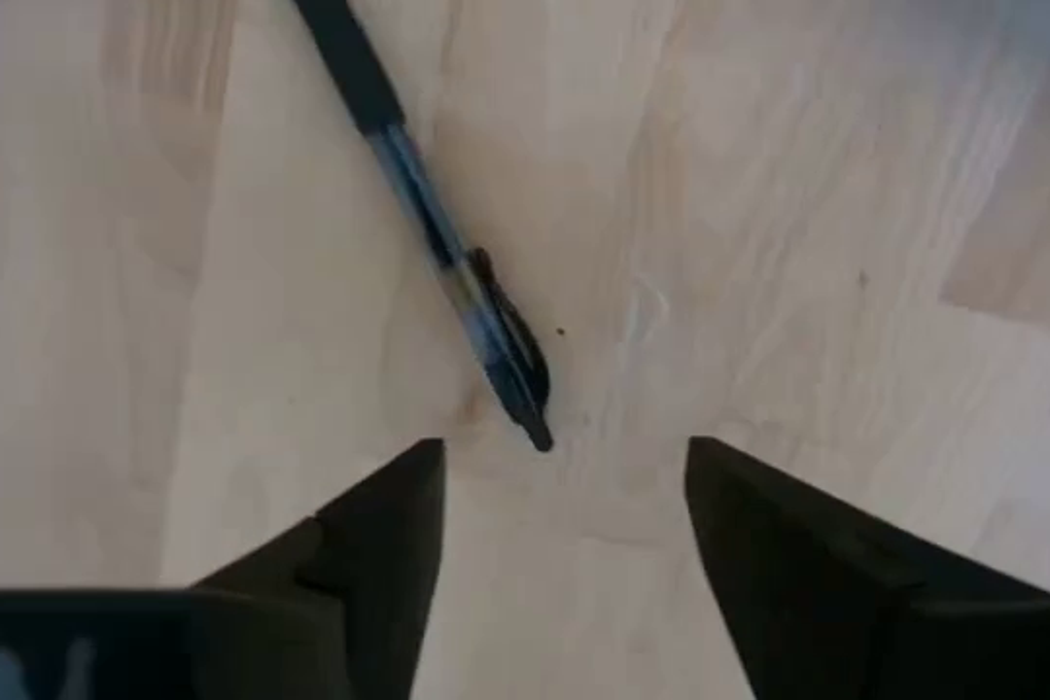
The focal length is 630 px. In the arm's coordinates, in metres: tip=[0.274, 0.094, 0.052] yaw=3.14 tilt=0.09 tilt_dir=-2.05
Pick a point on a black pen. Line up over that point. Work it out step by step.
Black pen: pixel (504, 343)
Spot straight below the gripper: (538, 369)
Error right in the image ≈ -0.009 m
Error up in the image ≈ 0.007 m
Image right, in the arm's axes = (cos(yaw), sin(yaw)) = (cos(3.14), sin(3.14)) = (-1.000, 0.002)
Image up, in the arm's axes = (-sin(yaw), cos(yaw)) = (-0.002, -1.000)
Move = error right × image right + error up × image up = -0.009 × (-1.000, 0.002) + 0.007 × (-0.002, -1.000) = (0.009, -0.007) m
Target = tip + move = (0.274, 0.094) + (0.009, -0.007) = (0.283, 0.087) m
Length of the move = √(0.009² + (-0.007)²) = 0.011 m
Lined up to begin with (within 0.02 m)? 0.011 < 0.02, so yes
